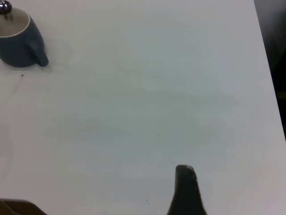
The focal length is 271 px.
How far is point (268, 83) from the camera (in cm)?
56.2
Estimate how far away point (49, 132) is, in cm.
49.9
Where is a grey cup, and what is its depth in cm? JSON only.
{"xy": [18, 44], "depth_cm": 50.2}
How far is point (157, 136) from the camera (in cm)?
50.0
